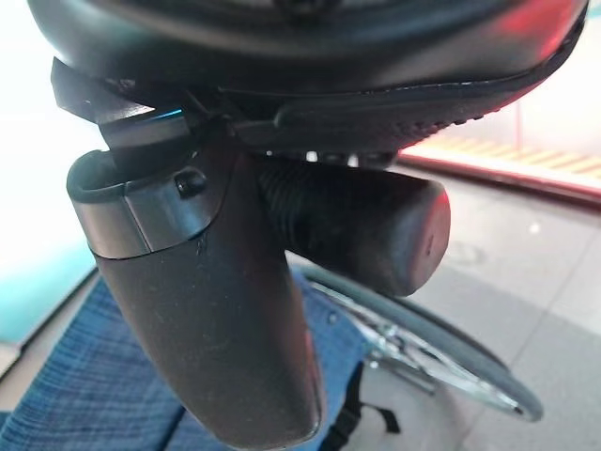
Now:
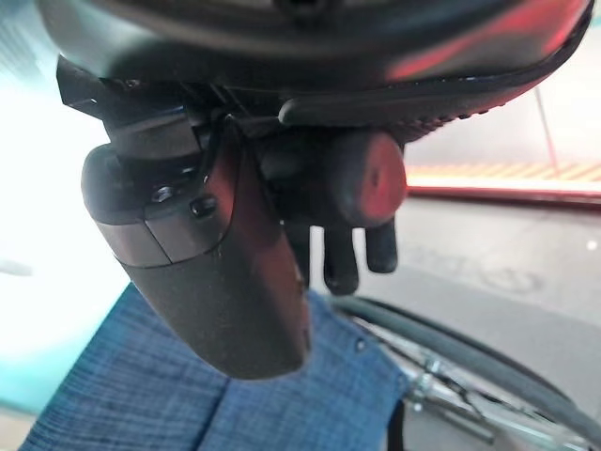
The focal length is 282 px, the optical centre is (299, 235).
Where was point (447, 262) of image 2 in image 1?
hidden
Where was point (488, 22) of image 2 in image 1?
on the gripper
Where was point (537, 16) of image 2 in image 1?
on the gripper
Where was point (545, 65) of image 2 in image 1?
on the gripper
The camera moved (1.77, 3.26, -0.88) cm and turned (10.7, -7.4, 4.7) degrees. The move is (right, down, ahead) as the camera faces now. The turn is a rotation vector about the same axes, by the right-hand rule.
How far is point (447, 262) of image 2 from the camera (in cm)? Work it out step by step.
In image 1: hidden, so can't triangulate
Depth by eye ~ 84.1 cm
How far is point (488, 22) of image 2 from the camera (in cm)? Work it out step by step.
In image 1: it moves with the camera, so can't triangulate
Depth by eye ~ 4.3 cm
